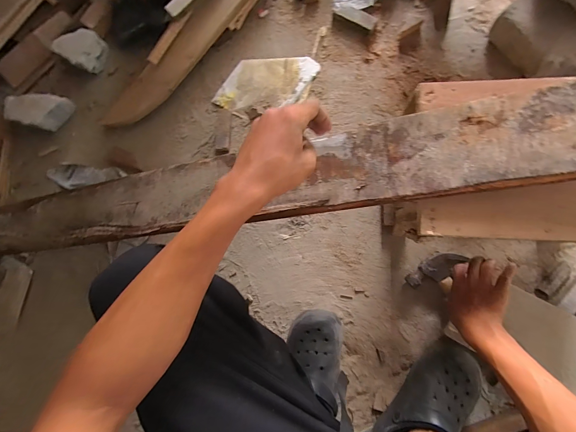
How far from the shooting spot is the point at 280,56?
0.689 metres

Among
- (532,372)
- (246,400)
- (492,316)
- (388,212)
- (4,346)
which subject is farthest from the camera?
(4,346)

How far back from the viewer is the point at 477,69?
61.5 centimetres

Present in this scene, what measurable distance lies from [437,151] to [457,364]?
0.394 metres

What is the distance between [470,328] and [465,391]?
7.01 inches

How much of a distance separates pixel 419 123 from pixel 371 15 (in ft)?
1.345

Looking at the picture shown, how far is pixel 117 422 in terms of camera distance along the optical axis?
0.233 metres

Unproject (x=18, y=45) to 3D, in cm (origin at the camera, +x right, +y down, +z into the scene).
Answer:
(-75.2, -47.5, 79.4)

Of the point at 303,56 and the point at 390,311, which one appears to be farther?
the point at 303,56

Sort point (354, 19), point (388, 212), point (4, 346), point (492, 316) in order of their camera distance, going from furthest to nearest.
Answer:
point (4, 346)
point (354, 19)
point (388, 212)
point (492, 316)

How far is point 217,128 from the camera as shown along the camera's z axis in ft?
2.301

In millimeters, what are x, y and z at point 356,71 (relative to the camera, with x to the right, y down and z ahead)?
(159, -336, 657)

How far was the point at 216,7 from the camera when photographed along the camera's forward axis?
677mm

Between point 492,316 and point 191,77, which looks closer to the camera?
point 492,316

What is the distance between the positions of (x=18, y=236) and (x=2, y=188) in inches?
9.43

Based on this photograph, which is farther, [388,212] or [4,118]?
[4,118]

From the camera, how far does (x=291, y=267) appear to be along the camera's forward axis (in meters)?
0.638

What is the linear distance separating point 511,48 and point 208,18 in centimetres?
66.7

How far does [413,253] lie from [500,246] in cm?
17.5

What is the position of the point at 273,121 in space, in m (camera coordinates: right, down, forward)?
(-0.014, -0.093, 0.277)

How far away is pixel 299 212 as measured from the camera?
1.421 ft

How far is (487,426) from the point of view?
1.746 feet

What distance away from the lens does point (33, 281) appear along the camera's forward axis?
2.368 feet
